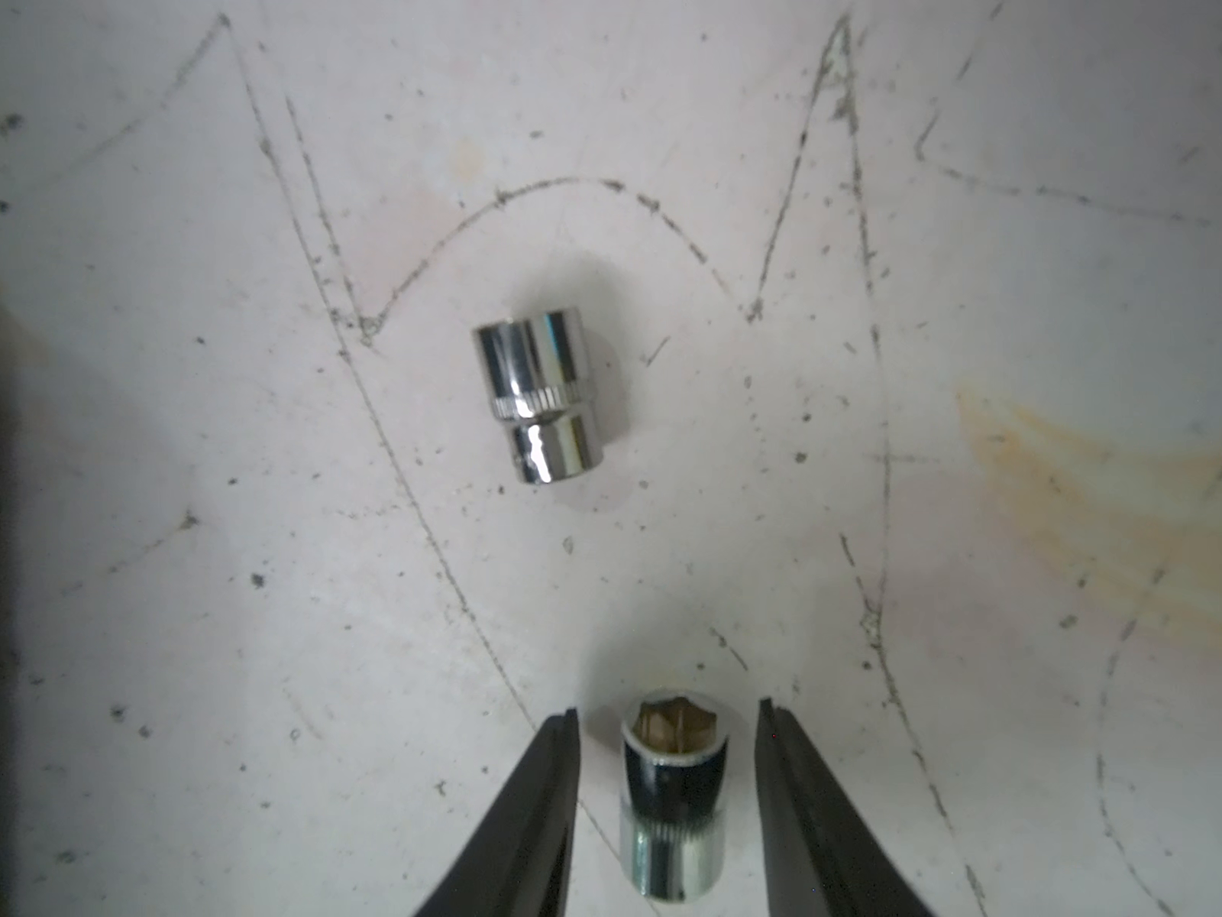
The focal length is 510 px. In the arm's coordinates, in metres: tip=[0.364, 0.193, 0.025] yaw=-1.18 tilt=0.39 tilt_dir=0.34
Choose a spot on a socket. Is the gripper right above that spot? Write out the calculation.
Socket: at (675, 801)
Going straight down, the gripper lands at: (664, 742)
Offset right in the image ≈ 0.003 m
Offset up in the image ≈ -0.004 m
Image right, in the arm's axes = (cos(yaw), sin(yaw)) = (cos(-1.18), sin(-1.18)) = (0.381, -0.925)
Image up, in the arm's axes = (-sin(yaw), cos(yaw)) = (0.925, 0.381)
Move = offset right · image right + offset up · image up = 0.003 · (0.381, -0.925) + (-0.004) · (0.925, 0.381) = (-0.003, -0.004) m
Target = tip + move = (0.364, 0.193) + (-0.003, -0.004) = (0.361, 0.189) m
Distance to move = √((-0.003)² + (-0.004)²) = 0.005 m
Lined up (within 0.02 m)? 0.005 < 0.02, so yes
